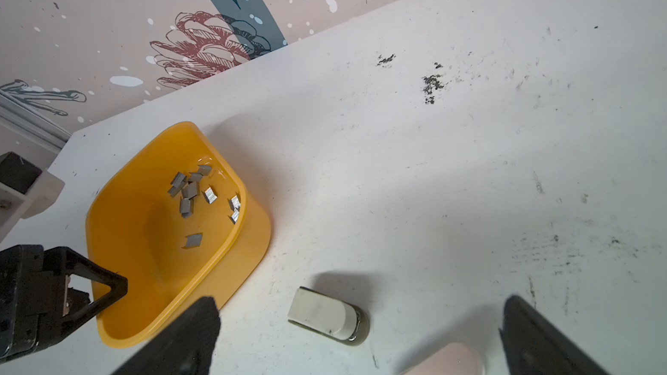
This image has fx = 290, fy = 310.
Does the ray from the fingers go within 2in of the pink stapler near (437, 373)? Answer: no
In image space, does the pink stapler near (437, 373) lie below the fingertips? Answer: yes
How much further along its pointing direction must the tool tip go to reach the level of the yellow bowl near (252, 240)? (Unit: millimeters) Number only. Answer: 149
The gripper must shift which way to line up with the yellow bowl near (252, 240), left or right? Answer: left
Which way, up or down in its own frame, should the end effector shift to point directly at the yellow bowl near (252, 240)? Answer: down
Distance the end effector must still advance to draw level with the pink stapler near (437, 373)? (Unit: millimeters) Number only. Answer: 36
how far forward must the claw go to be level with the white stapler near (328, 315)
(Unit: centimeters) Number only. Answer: 7.7
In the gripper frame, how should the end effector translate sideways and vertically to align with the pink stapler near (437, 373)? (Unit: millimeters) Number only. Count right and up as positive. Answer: 49, -108
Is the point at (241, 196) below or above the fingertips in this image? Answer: above
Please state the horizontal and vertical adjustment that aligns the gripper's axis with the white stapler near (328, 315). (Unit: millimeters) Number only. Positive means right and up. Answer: -22, -115
